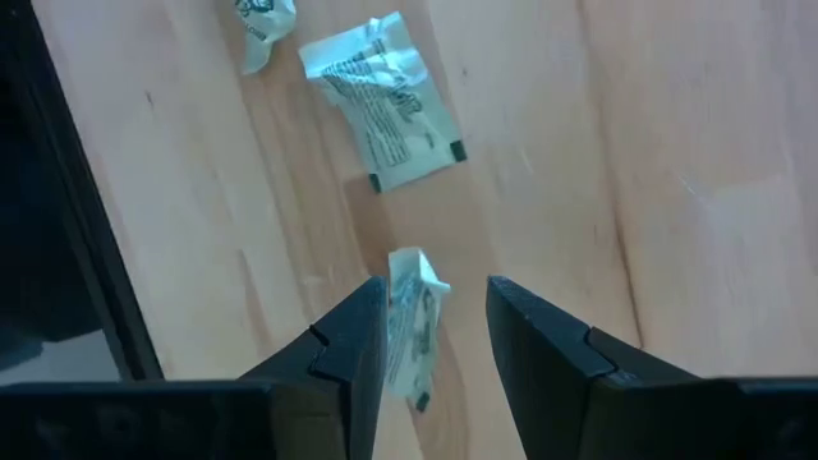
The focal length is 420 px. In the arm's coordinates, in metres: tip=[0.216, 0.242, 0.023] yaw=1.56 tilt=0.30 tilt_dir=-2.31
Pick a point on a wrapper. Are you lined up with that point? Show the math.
Wrapper: at (412, 318)
Spot straight below the gripper: (459, 268)
Offset right in the image ~ -0.015 m
Offset up in the image ~ -0.016 m
Image right, in the arm's axes = (cos(yaw), sin(yaw)) = (cos(1.56), sin(1.56)) = (0.011, 1.000)
Image up, in the arm's axes = (-sin(yaw), cos(yaw)) = (-1.000, 0.011)
Move = offset right * image right + offset up * image up = -0.015 * (0.011, 1.000) + (-0.016) * (-1.000, 0.011) = (0.016, -0.015) m
Goal = tip + move = (0.216, 0.242) + (0.016, -0.015) = (0.232, 0.227) m
Distance to move = sqrt(0.016**2 + (-0.015)**2) = 0.022 m
Lined up (within 0.02 m)? 0.022 >= 0.02, so no
